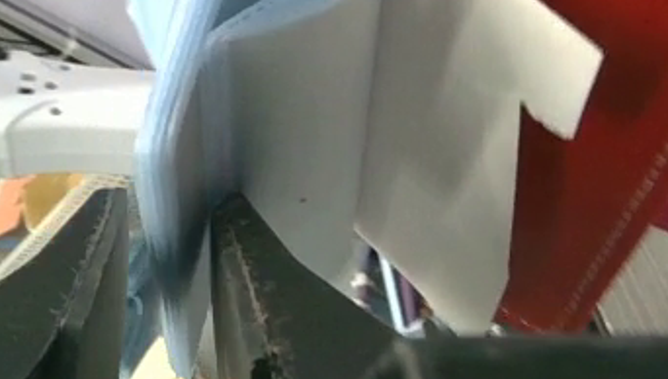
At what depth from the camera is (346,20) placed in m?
0.12

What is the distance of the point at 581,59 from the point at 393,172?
5.3 centimetres

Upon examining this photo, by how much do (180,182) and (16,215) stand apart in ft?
3.21

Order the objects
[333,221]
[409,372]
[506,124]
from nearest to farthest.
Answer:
[409,372] → [506,124] → [333,221]

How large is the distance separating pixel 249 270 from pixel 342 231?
0.217 feet

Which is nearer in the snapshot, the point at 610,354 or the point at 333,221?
the point at 610,354

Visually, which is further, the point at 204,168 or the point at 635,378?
the point at 204,168

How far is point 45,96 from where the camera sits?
45.5 centimetres

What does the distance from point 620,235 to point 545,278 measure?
0.02 m

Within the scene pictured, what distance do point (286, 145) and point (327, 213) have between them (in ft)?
0.09

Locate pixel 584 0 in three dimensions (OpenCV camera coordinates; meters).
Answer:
(0.034, -0.027, 0.124)

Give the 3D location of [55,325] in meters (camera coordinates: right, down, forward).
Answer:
(-0.028, 0.014, 0.083)

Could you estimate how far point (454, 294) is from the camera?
0.575 feet

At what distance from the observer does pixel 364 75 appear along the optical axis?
0.14 m

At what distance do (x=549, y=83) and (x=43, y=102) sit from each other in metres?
0.38

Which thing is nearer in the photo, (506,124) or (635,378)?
(635,378)

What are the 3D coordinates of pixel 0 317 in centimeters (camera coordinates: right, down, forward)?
(-3.5, 1.3, 8.5)

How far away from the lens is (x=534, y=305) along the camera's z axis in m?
0.18

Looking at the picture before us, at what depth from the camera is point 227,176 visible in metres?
0.13

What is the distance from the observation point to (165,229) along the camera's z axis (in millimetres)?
122

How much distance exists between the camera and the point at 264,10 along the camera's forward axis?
0.12 meters

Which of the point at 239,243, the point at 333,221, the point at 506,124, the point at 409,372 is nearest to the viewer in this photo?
the point at 409,372

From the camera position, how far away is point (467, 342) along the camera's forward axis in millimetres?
37
